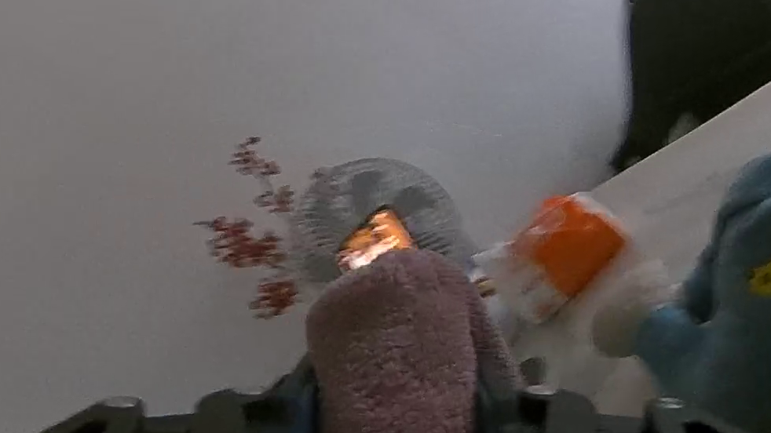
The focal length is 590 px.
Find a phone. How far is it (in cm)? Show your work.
Location: (383, 231)
Edge pixels: (341, 248), (404, 225)
Size in pixels = √((404 - 341)² + (248 - 225)²) = 67 px
True size ≈ 6.2 cm
Distance from the camera = focal length · true size / size in pixels = 590 · 6.2 / 67 = 54.6 cm
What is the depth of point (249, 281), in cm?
93.0
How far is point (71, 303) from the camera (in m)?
0.821
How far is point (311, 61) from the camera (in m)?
1.090
